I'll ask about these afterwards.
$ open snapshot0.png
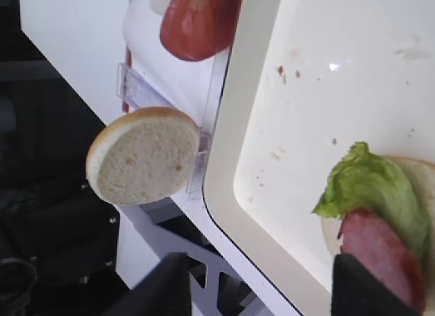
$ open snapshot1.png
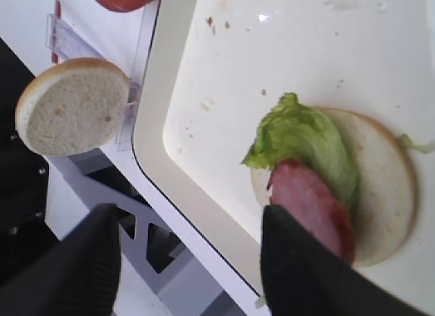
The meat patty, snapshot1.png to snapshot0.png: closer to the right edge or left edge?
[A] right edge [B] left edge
[A] right edge
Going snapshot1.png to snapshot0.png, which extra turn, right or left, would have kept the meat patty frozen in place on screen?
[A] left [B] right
[B] right
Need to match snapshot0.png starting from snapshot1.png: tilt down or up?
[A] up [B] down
[A] up
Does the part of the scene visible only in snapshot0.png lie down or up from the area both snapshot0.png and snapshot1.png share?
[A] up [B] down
[A] up
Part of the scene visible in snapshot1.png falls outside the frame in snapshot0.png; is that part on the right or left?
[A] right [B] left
[A] right
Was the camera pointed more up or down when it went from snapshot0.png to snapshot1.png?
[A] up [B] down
[B] down
